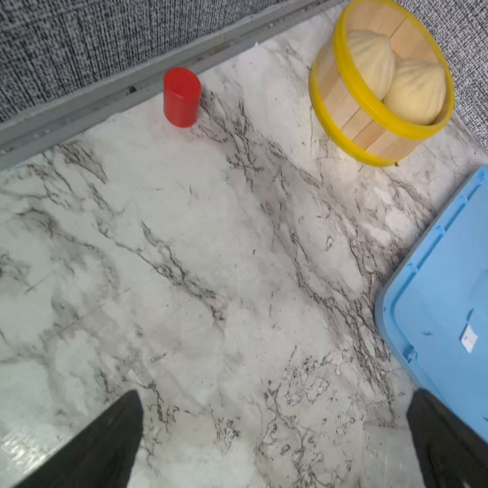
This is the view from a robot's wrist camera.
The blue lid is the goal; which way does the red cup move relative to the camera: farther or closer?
farther
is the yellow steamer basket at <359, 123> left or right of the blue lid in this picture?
left
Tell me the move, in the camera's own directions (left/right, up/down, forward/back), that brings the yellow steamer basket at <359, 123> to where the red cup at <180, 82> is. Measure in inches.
left 6.6 inches; up 0.1 inches; back 2.6 inches
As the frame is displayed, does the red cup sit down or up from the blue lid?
up
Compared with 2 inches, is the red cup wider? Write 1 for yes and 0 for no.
0
